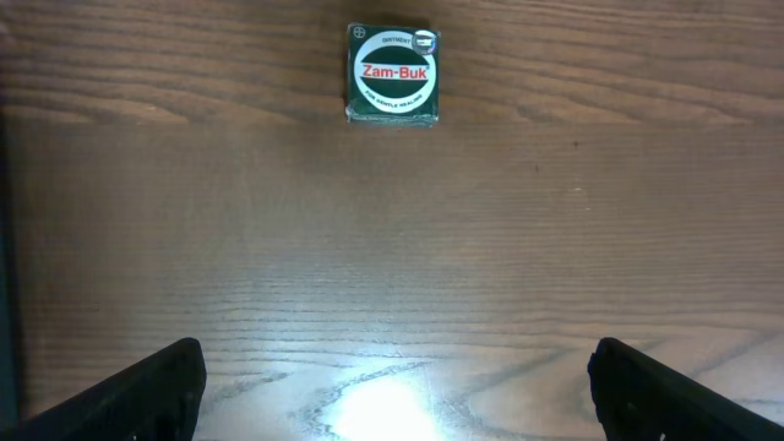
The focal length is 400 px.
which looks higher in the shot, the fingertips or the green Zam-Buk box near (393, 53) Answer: The green Zam-Buk box near (393, 53).
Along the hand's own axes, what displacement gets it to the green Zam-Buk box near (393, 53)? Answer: Left 0.1 cm, then up 5.6 cm, then forward 22.2 cm.
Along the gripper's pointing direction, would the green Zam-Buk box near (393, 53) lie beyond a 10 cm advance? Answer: Yes.
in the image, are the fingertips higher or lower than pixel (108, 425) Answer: Higher.
